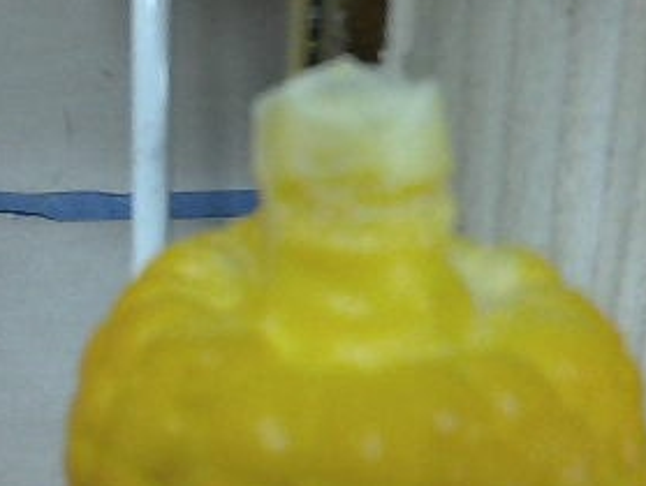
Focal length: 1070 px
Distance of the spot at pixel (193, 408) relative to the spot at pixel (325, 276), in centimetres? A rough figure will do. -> Roughly 2 centimetres in a straight line.
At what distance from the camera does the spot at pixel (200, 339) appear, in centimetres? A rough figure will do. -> It's about 11 centimetres away.
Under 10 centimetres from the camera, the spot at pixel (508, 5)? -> no
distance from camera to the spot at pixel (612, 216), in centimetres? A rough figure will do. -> Roughly 20 centimetres.
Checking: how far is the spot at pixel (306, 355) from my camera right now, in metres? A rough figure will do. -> I'd say 0.11 metres.
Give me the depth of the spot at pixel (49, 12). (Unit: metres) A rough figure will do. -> Roughly 0.34 metres.
